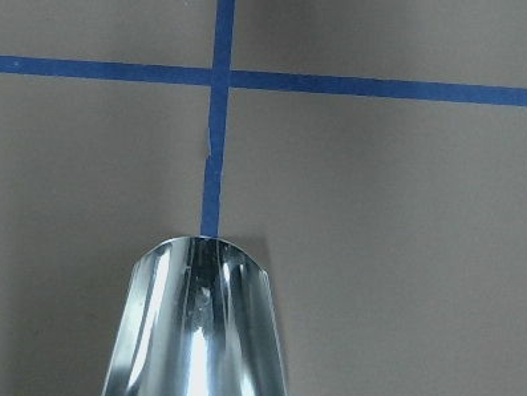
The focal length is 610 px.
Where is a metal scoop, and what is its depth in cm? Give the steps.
Location: (197, 370)
Opposite edges: (118, 336), (276, 336)
Size in the image = 276 − 118 = 158 px
Actual size ≈ 8.4 cm
Depth = focal length × actual size / size in the image = 610 × 8.4 / 158 = 32.4 cm
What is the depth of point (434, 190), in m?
0.34
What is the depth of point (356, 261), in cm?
34.1
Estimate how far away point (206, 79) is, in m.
0.35
